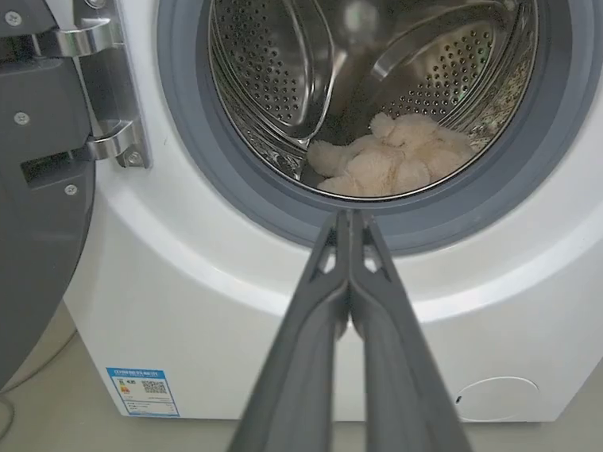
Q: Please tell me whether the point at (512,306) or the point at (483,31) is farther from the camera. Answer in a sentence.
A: It's the point at (483,31).
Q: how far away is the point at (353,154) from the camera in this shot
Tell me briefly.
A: Estimated at 54.6 centimetres.
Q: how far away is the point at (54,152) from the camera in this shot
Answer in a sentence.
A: That's 27.1 centimetres.
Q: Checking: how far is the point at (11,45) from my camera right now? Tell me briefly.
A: Close to 23.9 centimetres.
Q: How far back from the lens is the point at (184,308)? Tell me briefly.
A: Depth: 42.1 centimetres.
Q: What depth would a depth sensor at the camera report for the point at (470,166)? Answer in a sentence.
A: I'd estimate 38.9 centimetres.
